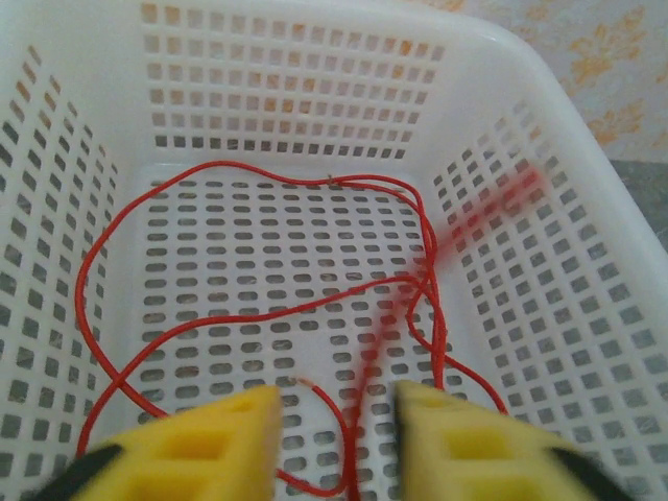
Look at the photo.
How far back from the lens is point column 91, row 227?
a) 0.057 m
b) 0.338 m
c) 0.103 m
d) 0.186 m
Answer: d) 0.186 m
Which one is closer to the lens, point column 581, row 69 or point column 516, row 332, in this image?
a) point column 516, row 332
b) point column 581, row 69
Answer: a) point column 516, row 332
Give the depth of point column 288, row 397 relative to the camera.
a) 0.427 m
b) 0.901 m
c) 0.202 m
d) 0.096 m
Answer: c) 0.202 m
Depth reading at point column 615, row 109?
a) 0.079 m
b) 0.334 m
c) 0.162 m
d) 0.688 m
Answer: b) 0.334 m
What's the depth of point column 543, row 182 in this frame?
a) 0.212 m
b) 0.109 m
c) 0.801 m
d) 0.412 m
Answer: a) 0.212 m
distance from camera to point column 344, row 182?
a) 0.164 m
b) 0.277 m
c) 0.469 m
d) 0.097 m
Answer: b) 0.277 m
